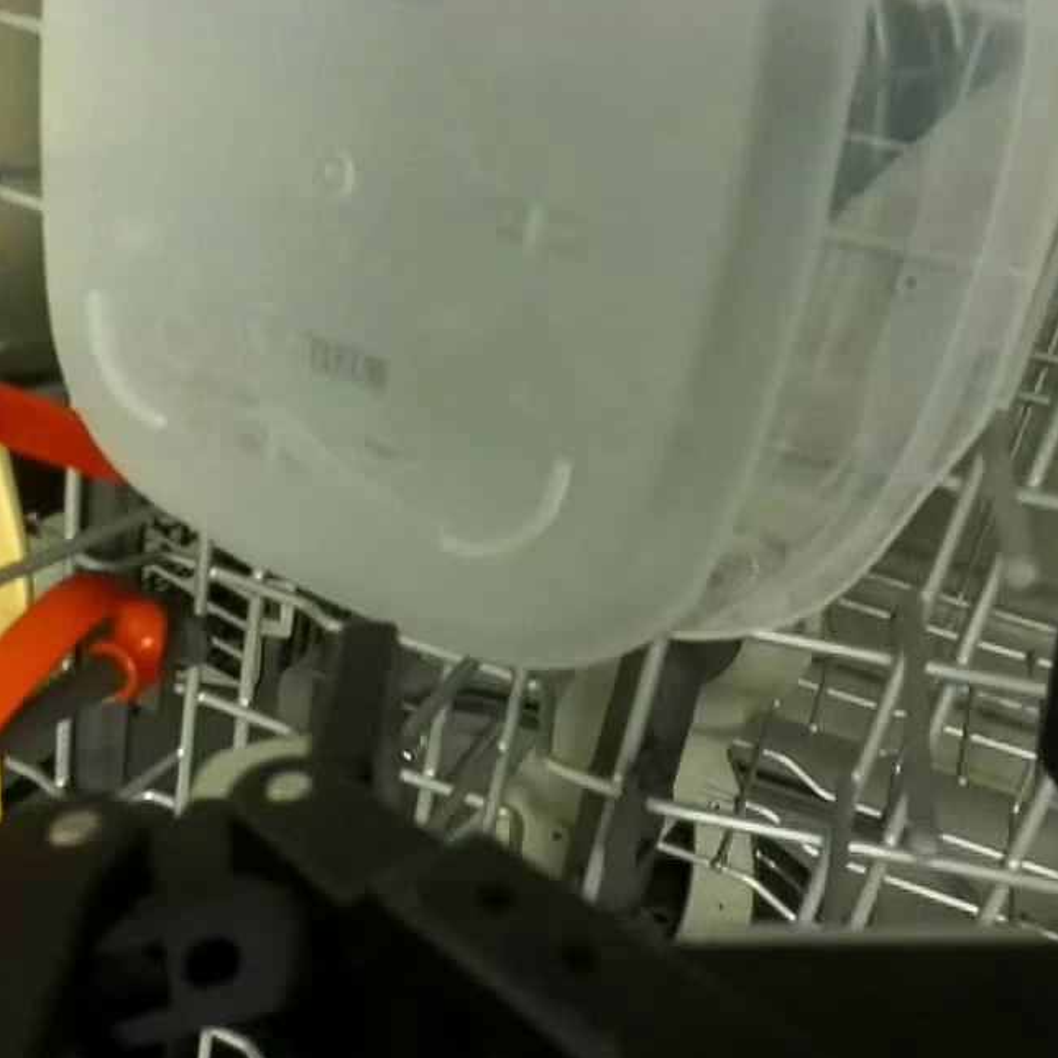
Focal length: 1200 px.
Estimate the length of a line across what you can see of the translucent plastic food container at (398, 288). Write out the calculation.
Actual span ~ 16.7 cm
Edge pixels: (51, 315), (1035, 315)
Span in the image = 1035 - 51 = 984 px
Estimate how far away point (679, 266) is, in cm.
15.6
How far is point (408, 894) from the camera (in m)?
0.09
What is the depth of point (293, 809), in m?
0.11
